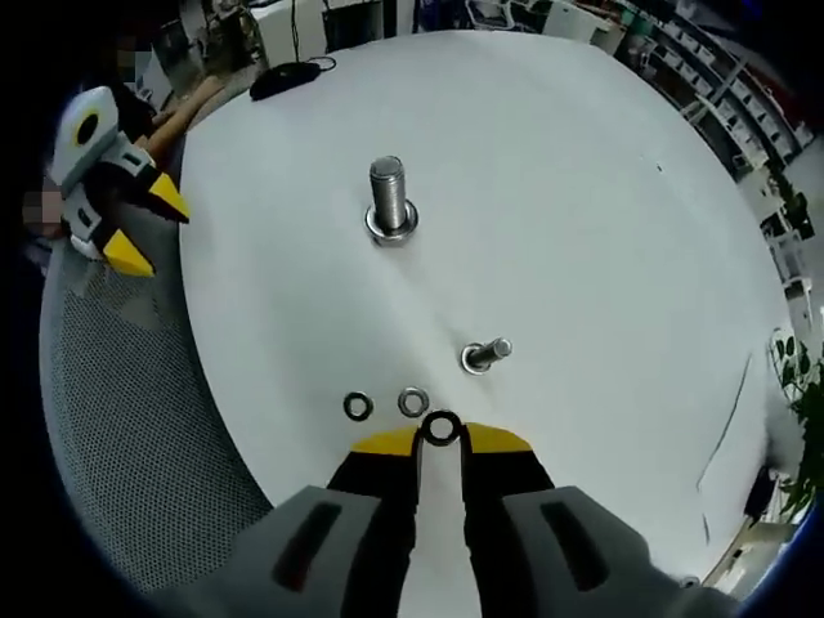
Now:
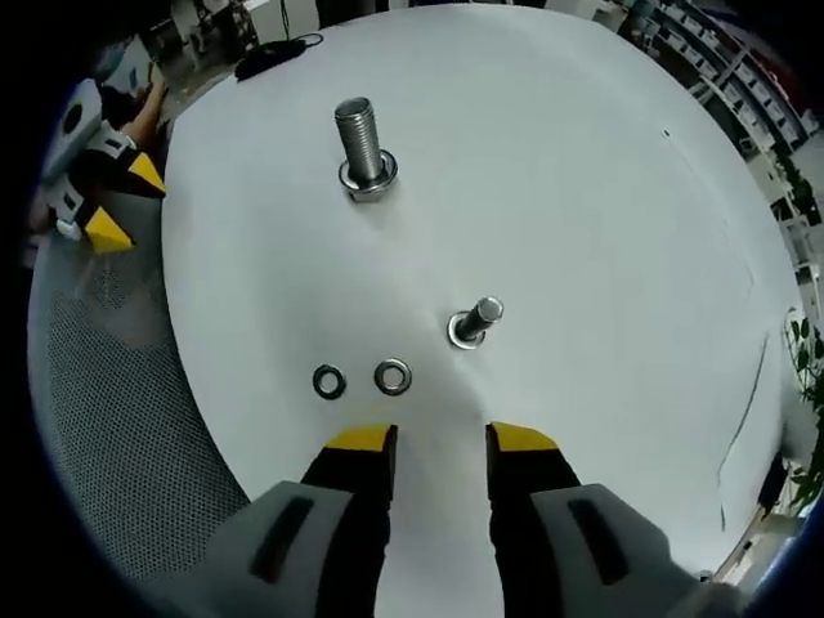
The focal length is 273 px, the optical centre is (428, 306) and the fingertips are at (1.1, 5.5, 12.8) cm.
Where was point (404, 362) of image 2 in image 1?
[423, 390]
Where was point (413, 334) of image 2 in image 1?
[431, 363]
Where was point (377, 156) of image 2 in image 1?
[403, 208]
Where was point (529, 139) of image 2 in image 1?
[533, 182]
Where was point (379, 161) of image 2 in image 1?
[403, 212]
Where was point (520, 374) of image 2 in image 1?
[524, 396]
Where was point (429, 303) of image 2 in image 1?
[445, 336]
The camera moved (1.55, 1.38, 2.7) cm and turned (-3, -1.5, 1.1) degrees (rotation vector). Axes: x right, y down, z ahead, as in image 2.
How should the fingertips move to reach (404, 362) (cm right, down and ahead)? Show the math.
Same point in image 1: (423, 390)
Lens distortion: small
With the camera's turn undone = (423, 390) rotated by (3, 1.5, -1.1) degrees = (432, 375)
Parallax in x = 432 - 404 = 28 px
Pixels from centre = 432 - 428 = 4 px
Depth = (focal length * move right - pixels from centre * move ahead) / parallax = (273 * 1.55 - 4 * 2.7) / 28 = (423.15 - 10.8) / 28 = 412.35 / 28 = 14.7 cm
Right of the camera = (x - centre x) * depth / focal length = (404 - 428) * 14.7 / 273 = -1.3 cm
Down from the camera = (y - centre y) * depth / focal length = (362 - 306) * 14.7 / 273 = 3.0 cm
From the fingertips = (right, down, depth) - fingertips = (-1.3, 3.0, 14.7) - (1.1, 5.5, 12.8) = (-2.4, -2.5, 1.9) cm
Between the fingers? no
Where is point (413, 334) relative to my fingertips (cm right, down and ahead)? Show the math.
Same point in image 1: (431, 363)
Lens distortion: small
With the camera's turn undone = (431, 363) rotated by (3, 1.5, -1.1) degrees = (439, 348)
Parallax in x = 439 - 413 = 26 px
Pixels from centre = 439 - 428 = 11 px
Depth = (focal length * move right - pixels from centre * move ahead) / parallax = (273 * 1.55 - 11 * 2.7) / 26 = (423.15 - 29.7) / 26 = 393.45 / 26 = 15.1 cm
Right of the camera = (x - centre x) * depth / focal length = (413 - 428) * 15.1 / 273 = -0.8 cm
Down from the camera = (y - centre y) * depth / focal length = (334 - 306) * 15.1 / 273 = 1.5 cm
From the fingertips = (right, down, depth) - fingertips = (-0.8, 1.5, 15.1) - (1.1, 5.5, 12.8) = (-1.9, -4.0, 2.3) cm
Between the fingers? no
